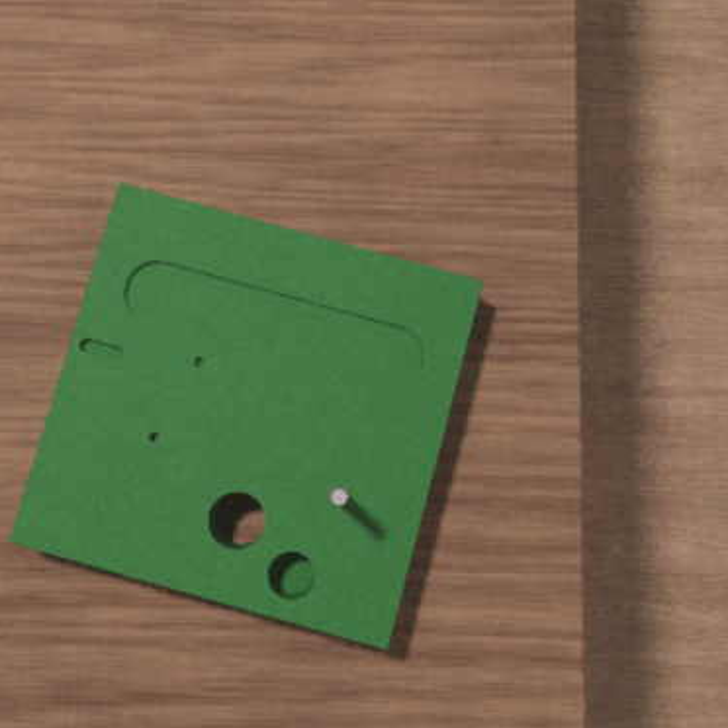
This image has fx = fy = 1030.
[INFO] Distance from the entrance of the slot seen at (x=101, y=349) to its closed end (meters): 0.005
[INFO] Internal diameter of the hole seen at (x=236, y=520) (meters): 0.031
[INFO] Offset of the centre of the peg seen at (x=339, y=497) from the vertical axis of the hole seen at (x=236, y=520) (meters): 0.055
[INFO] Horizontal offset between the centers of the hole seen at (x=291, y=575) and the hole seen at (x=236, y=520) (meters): 0.041
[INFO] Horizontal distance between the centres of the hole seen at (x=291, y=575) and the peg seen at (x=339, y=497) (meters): 0.050
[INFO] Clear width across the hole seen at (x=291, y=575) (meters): 0.025
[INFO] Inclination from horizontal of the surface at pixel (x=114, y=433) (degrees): 0
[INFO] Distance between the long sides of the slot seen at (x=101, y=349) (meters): 0.008
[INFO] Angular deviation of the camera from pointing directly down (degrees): 6
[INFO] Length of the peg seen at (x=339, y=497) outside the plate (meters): 0.070
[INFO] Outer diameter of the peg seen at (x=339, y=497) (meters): 0.007
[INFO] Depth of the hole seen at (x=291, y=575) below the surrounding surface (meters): 0.024
